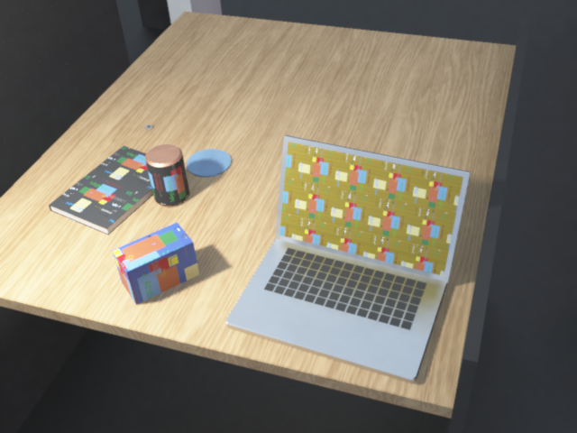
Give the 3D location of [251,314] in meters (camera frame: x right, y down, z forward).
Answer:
(-0.064, 0.166, 1.165)

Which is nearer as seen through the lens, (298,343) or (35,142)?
(298,343)

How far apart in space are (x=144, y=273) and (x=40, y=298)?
21.2cm

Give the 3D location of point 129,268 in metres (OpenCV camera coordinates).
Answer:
(-0.270, 0.088, 1.161)

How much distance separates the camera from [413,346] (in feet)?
3.602

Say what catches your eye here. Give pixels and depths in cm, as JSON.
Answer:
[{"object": "can", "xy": [168, 175], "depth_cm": 135.1}, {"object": "book", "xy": [107, 192], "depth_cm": 142.7}]

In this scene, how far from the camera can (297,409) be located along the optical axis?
6.843 feet

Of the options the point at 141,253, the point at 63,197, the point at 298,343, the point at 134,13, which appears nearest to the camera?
the point at 298,343

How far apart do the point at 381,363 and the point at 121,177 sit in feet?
2.326

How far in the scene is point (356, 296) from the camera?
3.882ft

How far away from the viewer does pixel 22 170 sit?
189.0 centimetres

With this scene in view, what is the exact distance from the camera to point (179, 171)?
1364 mm

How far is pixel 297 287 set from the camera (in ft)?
3.960

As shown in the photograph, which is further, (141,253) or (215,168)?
(215,168)

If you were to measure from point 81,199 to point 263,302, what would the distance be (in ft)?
1.585

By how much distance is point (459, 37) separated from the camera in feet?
12.544

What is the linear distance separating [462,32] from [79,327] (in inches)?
106.25

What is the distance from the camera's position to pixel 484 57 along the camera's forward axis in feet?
5.931
